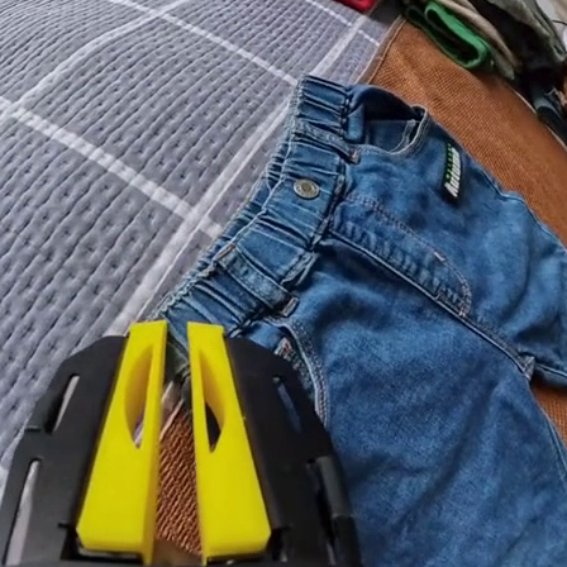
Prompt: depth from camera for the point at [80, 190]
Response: 21.0 cm.

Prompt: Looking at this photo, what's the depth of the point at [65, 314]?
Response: 18.1 cm.

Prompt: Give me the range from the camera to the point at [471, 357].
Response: 28.2 cm.

